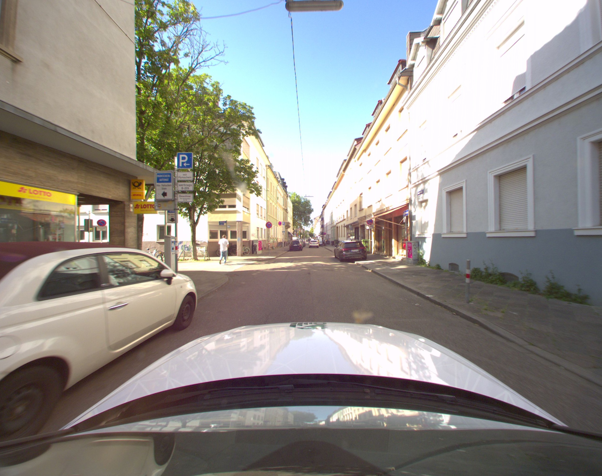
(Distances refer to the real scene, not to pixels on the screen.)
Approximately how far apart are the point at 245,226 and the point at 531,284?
20.5 m

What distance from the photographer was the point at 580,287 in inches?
189

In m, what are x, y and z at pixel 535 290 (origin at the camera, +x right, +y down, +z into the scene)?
(5.78, 1.34, 5.65)

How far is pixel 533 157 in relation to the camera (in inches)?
230

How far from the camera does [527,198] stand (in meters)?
6.00

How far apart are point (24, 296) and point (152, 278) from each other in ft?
4.53

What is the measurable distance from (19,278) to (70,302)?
0.39 m

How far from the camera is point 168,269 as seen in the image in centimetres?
341

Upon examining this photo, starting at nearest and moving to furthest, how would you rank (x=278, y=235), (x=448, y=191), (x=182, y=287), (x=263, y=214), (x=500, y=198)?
(x=182, y=287)
(x=500, y=198)
(x=448, y=191)
(x=263, y=214)
(x=278, y=235)

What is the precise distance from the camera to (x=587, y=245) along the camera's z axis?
15.4 feet

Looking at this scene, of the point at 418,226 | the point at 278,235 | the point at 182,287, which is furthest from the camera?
the point at 278,235

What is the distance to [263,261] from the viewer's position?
15.8 m

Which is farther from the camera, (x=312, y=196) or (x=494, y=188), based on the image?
(x=312, y=196)

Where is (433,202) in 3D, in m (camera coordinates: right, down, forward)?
(5.99, -1.60, 10.51)

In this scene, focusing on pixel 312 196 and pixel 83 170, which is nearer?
pixel 83 170

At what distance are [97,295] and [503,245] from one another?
9193 millimetres

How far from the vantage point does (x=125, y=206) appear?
24.0 feet

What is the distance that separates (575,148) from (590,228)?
1745 mm

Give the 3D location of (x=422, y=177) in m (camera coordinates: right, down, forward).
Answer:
(5.88, -2.91, 11.34)

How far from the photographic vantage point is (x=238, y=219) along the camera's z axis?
19643 mm

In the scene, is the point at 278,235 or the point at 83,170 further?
the point at 278,235

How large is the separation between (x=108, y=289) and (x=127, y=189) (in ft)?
21.1

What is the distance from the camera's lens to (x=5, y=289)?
1.73 metres
